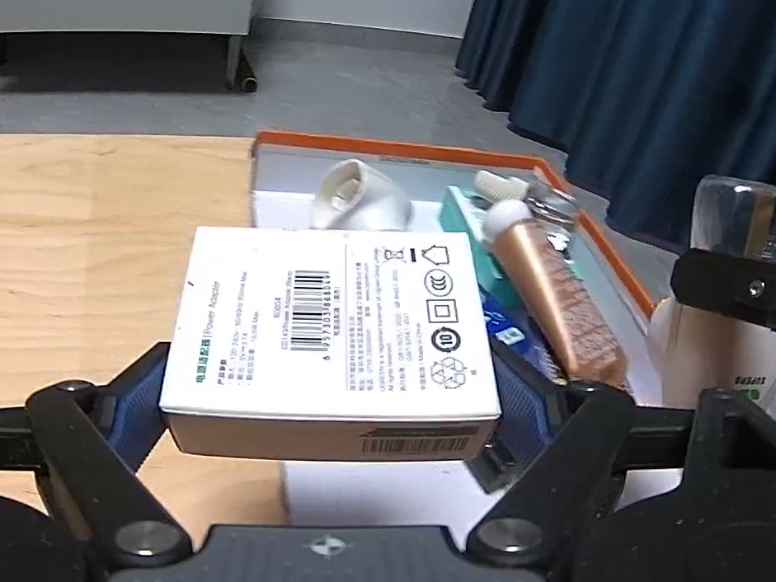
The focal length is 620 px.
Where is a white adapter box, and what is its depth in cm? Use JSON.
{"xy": [313, 344], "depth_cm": 13.2}
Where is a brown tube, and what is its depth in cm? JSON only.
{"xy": [556, 299], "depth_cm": 33.9}
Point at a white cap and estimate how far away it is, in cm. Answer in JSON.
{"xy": [505, 213], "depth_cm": 36.6}
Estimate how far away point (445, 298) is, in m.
0.139
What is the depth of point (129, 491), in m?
0.069
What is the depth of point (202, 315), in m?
0.137
